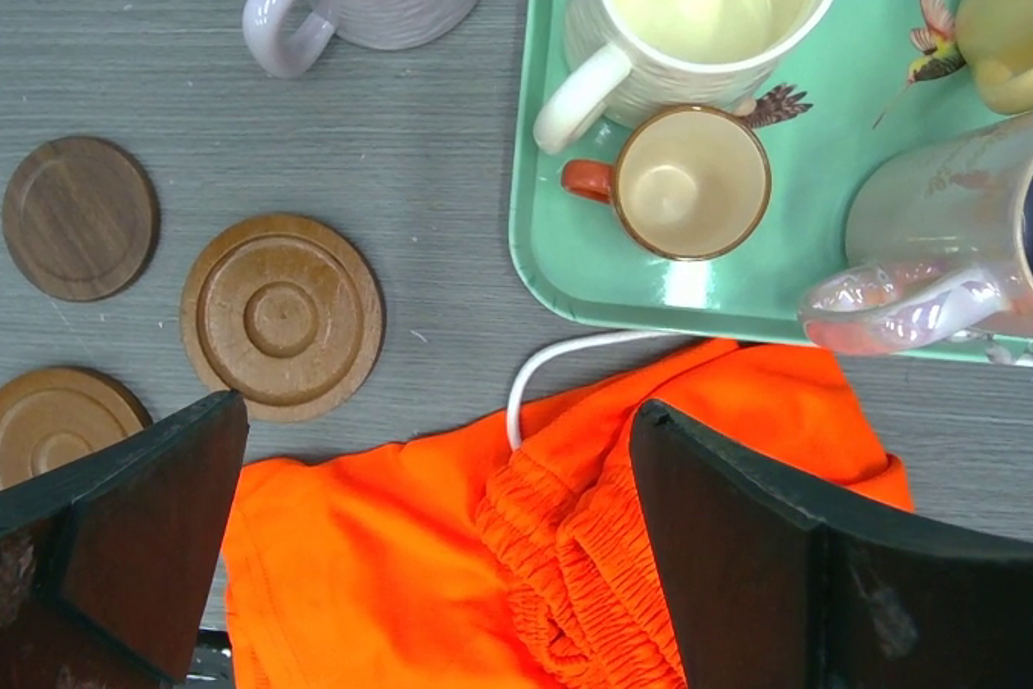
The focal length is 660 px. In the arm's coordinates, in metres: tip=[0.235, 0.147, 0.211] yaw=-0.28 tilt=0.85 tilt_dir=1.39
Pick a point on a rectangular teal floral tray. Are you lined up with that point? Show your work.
Rectangular teal floral tray: at (605, 284)
Spot straight below the gripper: (483, 353)
Error right in the image ≈ 0.063 m
Error up in the image ≈ 0.035 m
Image right, in the arm's axes = (cos(yaw), sin(yaw)) = (cos(-0.28), sin(-0.28)) = (0.961, -0.276)
Image up, in the arm's axes = (-sin(yaw), cos(yaw)) = (0.276, 0.961)
Move = error right · image right + error up · image up = 0.063 · (0.961, -0.276) + 0.035 · (0.276, 0.961) = (0.070, 0.016) m
Goal = tip + move = (0.235, 0.147) + (0.070, 0.016) = (0.305, 0.163) m
Length of the move = √(0.070² + 0.016²) = 0.072 m
Lined up (within 0.02 m)? 0.072 ≥ 0.02, so no
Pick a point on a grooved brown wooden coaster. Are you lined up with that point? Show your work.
Grooved brown wooden coaster: at (61, 413)
Spot straight below the gripper: (483, 353)
Error right in the image ≈ -0.234 m
Error up in the image ≈ -0.034 m
Image right, in the arm's axes = (cos(yaw), sin(yaw)) = (cos(-0.28), sin(-0.28)) = (0.961, -0.276)
Image up, in the arm's axes = (-sin(yaw), cos(yaw)) = (0.276, 0.961)
Move = error right · image right + error up · image up = -0.234 · (0.961, -0.276) + (-0.034) · (0.276, 0.961) = (-0.234, 0.032) m
Goal = tip + move = (0.235, 0.147) + (-0.234, 0.032) = (0.001, 0.179) m
Length of the move = √((-0.234)² + 0.032²) = 0.236 m
Lined up (within 0.02 m)? 0.236 ≥ 0.02, so no
